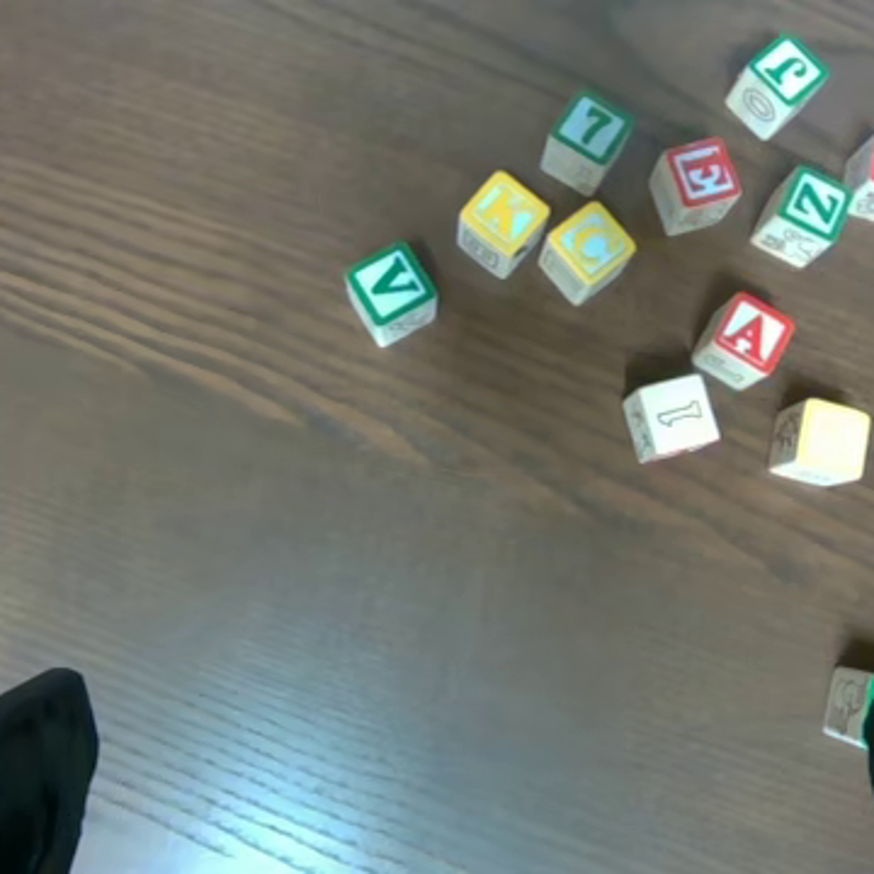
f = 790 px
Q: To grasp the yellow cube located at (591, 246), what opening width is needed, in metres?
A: 0.039 m
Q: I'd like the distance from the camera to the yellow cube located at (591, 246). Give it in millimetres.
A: 349 mm
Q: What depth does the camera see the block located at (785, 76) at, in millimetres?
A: 370 mm
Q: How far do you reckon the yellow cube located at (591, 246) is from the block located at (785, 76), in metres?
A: 0.131 m
